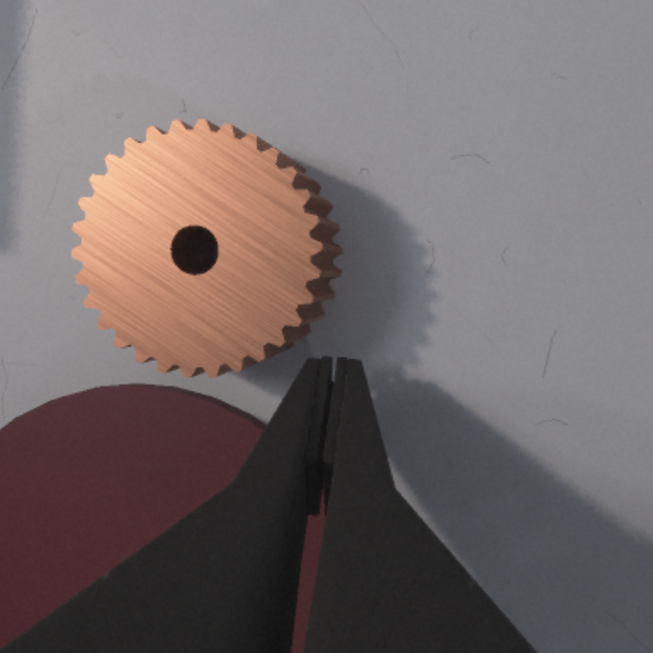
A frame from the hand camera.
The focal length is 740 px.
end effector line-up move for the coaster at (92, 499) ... 1.9 inches to the left / 1.1 inches down
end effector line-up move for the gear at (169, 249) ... 1.0 inches to the left / 0.9 inches up
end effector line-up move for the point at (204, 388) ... 1.0 inches to the left / 0.4 inches down
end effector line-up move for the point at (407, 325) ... 0.5 inches to the right / 0.2 inches up
